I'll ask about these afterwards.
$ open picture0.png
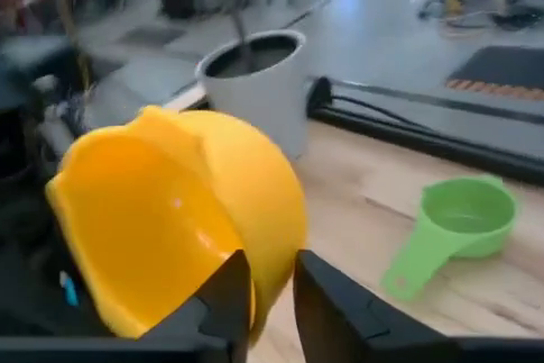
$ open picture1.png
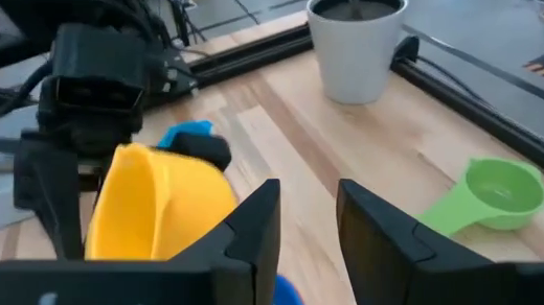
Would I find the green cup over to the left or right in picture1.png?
right
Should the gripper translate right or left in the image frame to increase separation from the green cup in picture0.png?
left
